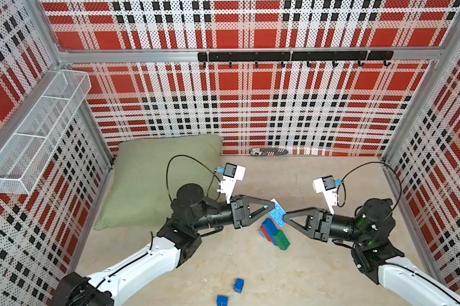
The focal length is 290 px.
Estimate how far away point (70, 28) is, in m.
0.866
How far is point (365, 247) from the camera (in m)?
0.635
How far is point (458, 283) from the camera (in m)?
0.893
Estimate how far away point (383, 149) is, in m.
1.240
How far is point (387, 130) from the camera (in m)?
1.172
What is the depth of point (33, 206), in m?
0.822
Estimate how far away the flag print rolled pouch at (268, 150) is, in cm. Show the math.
Edges: (250, 150), (287, 150)
Physical size ≈ 15.7 cm
Apparent size = 287 - 250 = 37 px
Distance from the camera = focal length * physical size / apparent size = 290 * 15.7 / 37 = 123.1 cm
